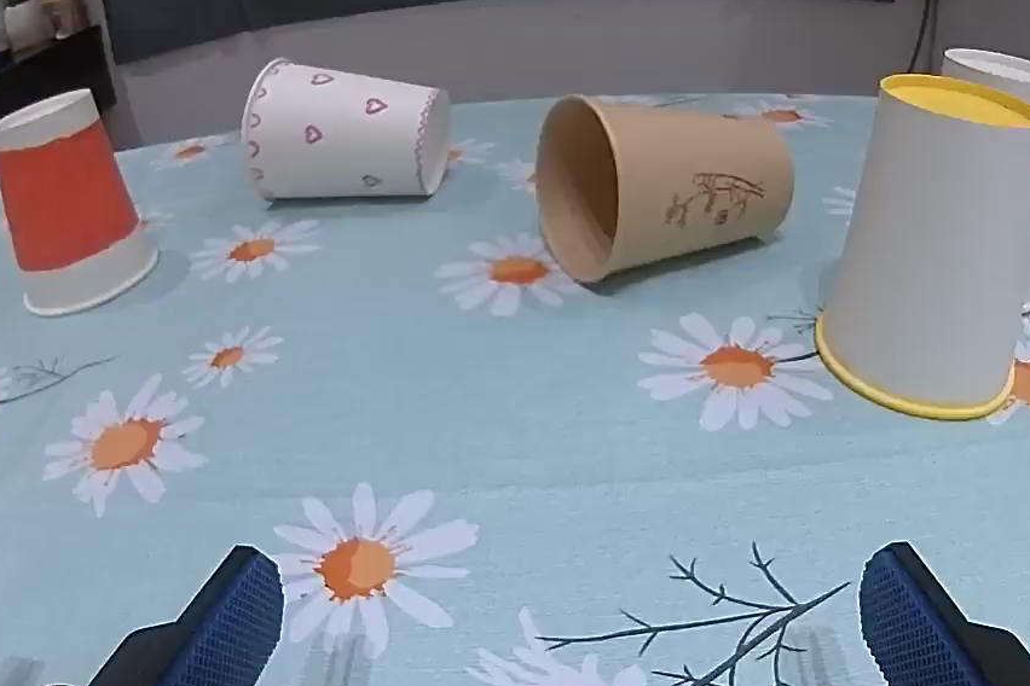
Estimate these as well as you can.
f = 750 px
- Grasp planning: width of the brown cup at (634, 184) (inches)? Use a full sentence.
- The span of the brown cup at (634, 184) from edge to edge is 2.2 in.
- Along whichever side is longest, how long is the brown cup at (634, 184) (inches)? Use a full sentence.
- The object referred to as the brown cup at (634, 184) is roughly 4.1 in long.
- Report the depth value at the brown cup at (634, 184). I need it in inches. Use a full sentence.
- The depth of the brown cup at (634, 184) is 9.6 in.
